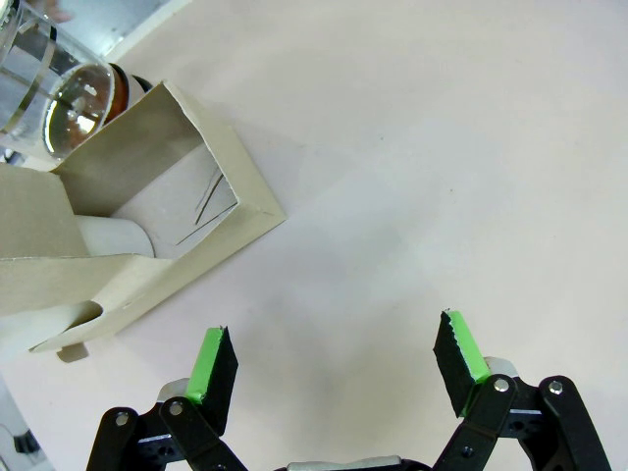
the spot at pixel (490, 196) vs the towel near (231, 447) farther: no towel visible
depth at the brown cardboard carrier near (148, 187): 26 centimetres
